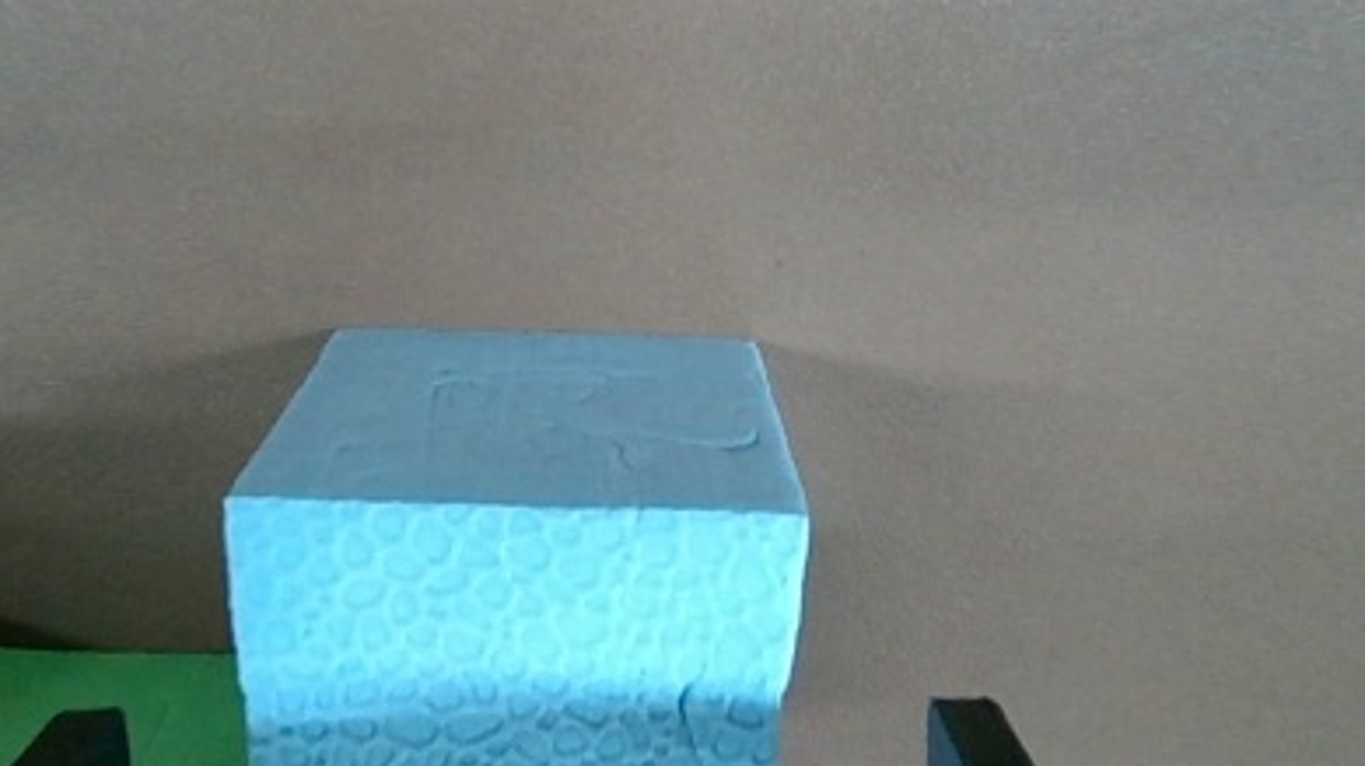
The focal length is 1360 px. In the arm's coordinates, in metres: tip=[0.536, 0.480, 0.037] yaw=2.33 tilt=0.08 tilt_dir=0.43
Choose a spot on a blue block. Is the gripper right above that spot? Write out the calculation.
Blue block: at (519, 690)
Where the gripper would land: (531, 729)
Offset right in the image ≈ 0.001 m
Offset up in the image ≈ 0.018 m
Image right, in the arm's axes = (cos(yaw), sin(yaw)) = (cos(2.33), sin(2.33)) = (-0.688, 0.725)
Image up, in the arm's axes = (-sin(yaw), cos(yaw)) = (-0.725, -0.688)
Move = offset right · image right + offset up · image up = 0.001 · (-0.688, 0.725) + 0.018 · (-0.725, -0.688) = (-0.014, -0.012) m
Goal = tip + move = (0.536, 0.480) + (-0.014, -0.012) = (0.522, 0.468) m
Distance to move = √((-0.014)² + (-0.012)²) = 0.018 m
Lined up (within 0.02 m)? 0.018 < 0.02, so yes
